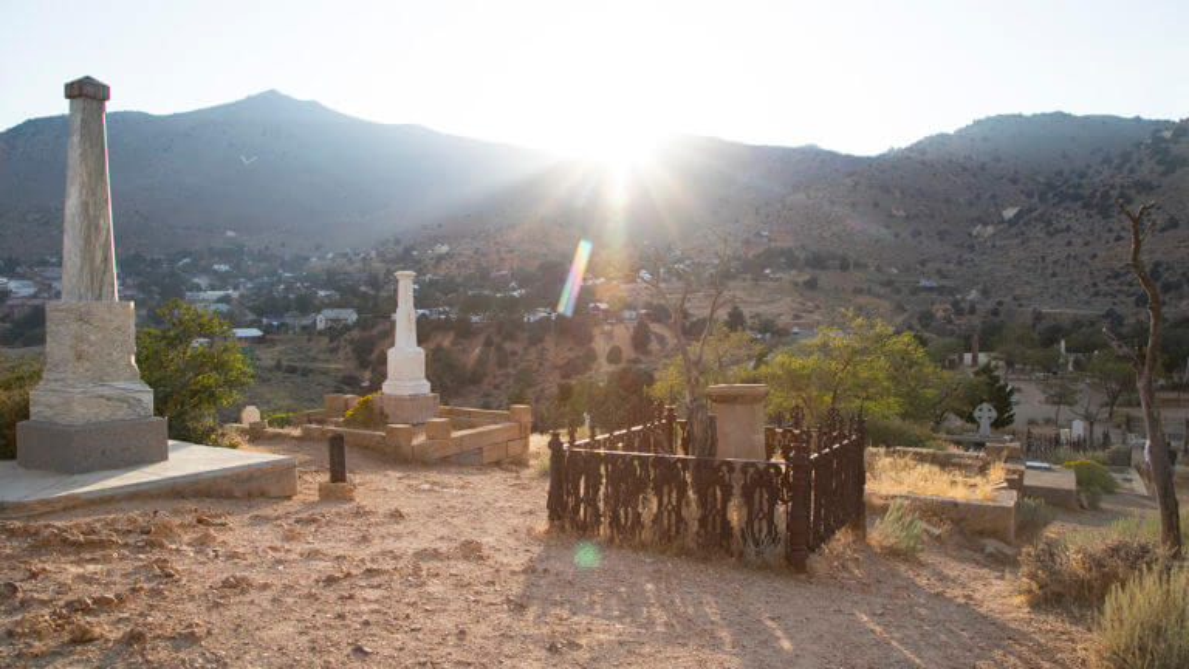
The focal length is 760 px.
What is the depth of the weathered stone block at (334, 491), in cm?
794.5
